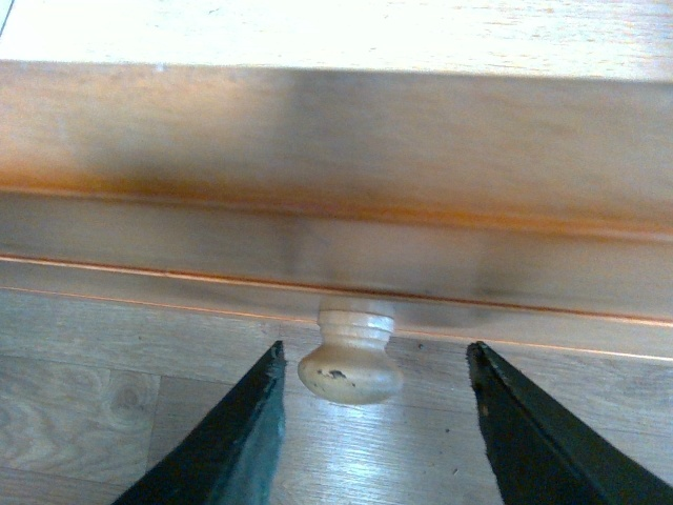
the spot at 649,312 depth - 0.082 m
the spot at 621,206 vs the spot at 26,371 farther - the spot at 26,371
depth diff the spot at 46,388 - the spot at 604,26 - 0.286 m
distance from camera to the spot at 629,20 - 0.151 m
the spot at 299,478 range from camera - 0.394 m
